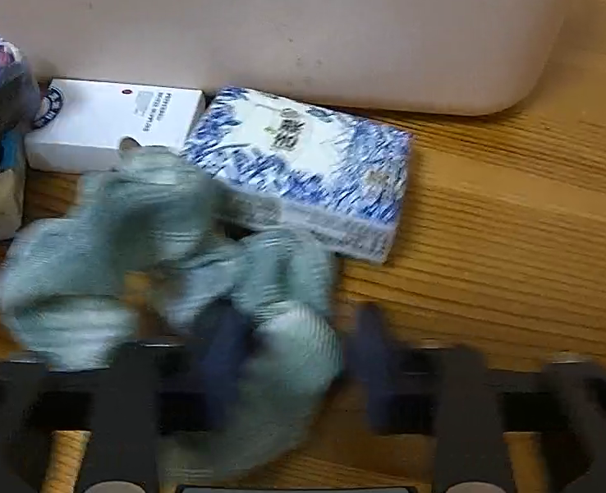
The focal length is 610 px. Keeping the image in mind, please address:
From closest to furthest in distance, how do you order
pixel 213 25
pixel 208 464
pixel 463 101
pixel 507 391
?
pixel 507 391 < pixel 208 464 < pixel 213 25 < pixel 463 101

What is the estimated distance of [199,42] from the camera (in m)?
0.185

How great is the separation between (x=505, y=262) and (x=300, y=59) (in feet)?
0.297

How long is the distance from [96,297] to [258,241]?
4.1 cm

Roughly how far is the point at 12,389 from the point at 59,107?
14.3cm

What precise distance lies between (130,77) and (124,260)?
9.8 cm

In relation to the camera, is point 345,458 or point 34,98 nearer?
point 345,458

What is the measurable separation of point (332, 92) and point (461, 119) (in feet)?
0.160

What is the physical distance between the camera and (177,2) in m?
0.171

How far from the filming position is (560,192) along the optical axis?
194 mm

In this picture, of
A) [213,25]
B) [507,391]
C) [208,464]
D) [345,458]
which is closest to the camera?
[507,391]

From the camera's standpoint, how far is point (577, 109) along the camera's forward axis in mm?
216

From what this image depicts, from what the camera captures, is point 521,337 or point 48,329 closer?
point 48,329

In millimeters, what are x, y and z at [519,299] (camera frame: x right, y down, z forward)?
(63, 17, 172)

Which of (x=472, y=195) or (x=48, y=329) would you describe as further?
(x=472, y=195)

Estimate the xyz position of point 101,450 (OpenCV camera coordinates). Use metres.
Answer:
(-0.024, 0.025, 0.068)

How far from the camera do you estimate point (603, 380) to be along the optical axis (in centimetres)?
8.2

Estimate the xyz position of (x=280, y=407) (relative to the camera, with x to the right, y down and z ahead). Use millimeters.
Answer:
(-5, 34, 125)

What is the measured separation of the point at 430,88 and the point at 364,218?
0.067 meters

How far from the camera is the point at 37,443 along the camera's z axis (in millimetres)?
76

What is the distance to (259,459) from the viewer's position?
126mm

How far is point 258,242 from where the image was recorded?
0.473ft

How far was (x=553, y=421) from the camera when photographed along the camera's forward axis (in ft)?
0.266
